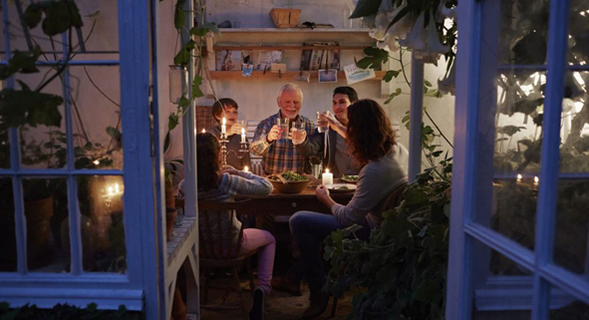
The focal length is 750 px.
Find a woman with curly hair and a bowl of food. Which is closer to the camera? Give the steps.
Woman with curly hair: pixel (365, 198), depth ≈ 420.3 cm
Bowl of food: pixel (289, 182), depth ≈ 467.5 cm
Depths: 420.3 < 467.5
Closer to the camera: woman with curly hair
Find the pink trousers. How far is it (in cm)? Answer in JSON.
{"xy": [263, 254], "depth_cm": 465.4}
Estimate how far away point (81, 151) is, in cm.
277.6
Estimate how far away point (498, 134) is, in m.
2.526
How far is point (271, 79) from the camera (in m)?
6.872
